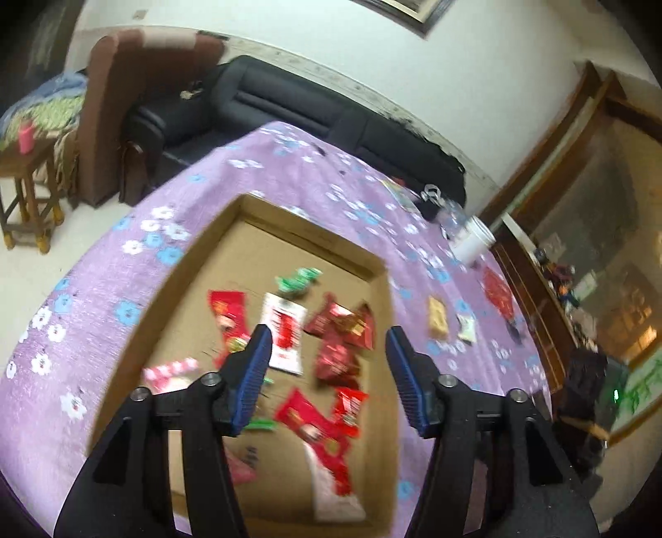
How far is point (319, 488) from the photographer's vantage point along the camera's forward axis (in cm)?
13.1

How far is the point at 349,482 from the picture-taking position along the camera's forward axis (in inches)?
5.50

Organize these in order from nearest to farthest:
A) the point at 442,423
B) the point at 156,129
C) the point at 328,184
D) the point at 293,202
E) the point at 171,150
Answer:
the point at 442,423, the point at 293,202, the point at 328,184, the point at 156,129, the point at 171,150

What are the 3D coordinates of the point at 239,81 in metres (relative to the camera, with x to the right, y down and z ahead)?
(-0.521, -1.115, 1.135)

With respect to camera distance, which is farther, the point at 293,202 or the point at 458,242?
the point at 458,242

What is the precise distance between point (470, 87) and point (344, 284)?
1860 millimetres

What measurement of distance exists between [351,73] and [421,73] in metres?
0.472

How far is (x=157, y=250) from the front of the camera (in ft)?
0.664

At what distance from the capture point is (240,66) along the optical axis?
43.38 inches

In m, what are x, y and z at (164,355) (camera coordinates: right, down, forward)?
(-0.123, 0.064, 0.156)

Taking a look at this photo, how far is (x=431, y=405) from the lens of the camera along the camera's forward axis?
6.3cm

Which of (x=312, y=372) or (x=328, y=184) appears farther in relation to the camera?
(x=328, y=184)

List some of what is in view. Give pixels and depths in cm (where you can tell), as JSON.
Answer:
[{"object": "red packet", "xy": [499, 292], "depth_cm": 57.2}, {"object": "brown armchair", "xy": [124, 104]}, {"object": "shallow cardboard box", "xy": [248, 207], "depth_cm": 28.7}, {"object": "black sofa", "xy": [331, 124], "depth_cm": 131.4}, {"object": "white cup", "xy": [474, 242], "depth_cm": 55.6}, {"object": "yellow packet", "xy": [437, 324], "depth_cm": 34.8}]

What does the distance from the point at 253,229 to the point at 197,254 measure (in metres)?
0.099

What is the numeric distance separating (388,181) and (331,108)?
91.5 centimetres

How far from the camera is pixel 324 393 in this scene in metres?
0.204

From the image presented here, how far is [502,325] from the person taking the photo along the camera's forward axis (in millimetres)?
504

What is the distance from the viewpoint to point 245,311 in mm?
220
